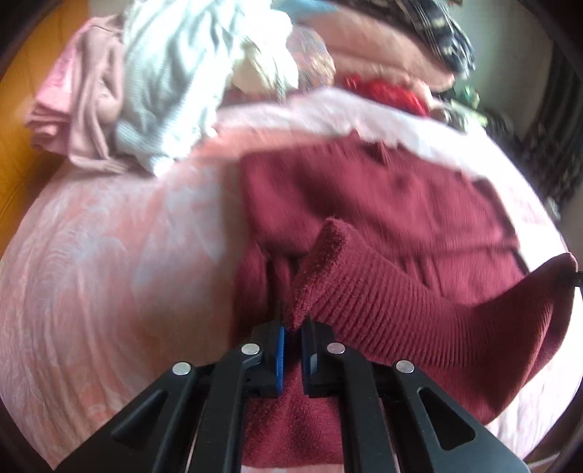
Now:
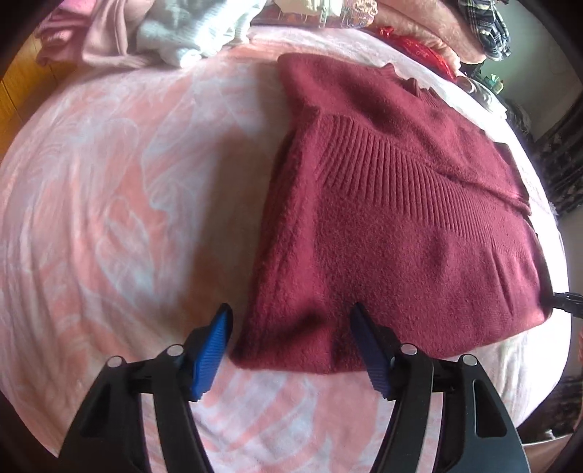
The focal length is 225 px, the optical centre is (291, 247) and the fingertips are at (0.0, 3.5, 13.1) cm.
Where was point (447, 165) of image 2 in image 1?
[409, 246]
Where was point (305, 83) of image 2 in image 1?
[259, 194]
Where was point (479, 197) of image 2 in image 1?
[453, 262]
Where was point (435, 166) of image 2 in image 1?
[395, 252]
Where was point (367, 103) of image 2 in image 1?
[321, 202]
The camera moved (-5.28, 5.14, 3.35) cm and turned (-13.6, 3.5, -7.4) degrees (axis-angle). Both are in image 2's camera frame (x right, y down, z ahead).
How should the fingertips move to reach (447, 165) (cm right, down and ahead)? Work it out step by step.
Same point in image 1: (409, 246)
Lens distortion: too large to triangulate
Depth ≈ 18.5 cm
Right of the camera ≈ 16.8 cm
Down from the camera ≈ -8.9 cm
Offset = (right, down, depth) - fingertips = (16.8, -8.9, 18.5) - (0.0, 3.5, 13.1) = (16.8, -12.4, 5.4) cm
Between the fingers? no
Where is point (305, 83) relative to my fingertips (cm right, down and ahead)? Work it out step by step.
Same point in image 1: (259, 194)
Lens distortion: too large to triangulate
Depth ≈ 18.7 cm
Right of the camera ≈ 1.5 cm
Down from the camera ≈ -17.1 cm
Offset = (right, down, depth) - fingertips = (1.5, -17.1, 18.7) - (0.0, 3.5, 13.1) = (1.5, -20.6, 5.6) cm
Between the fingers? no
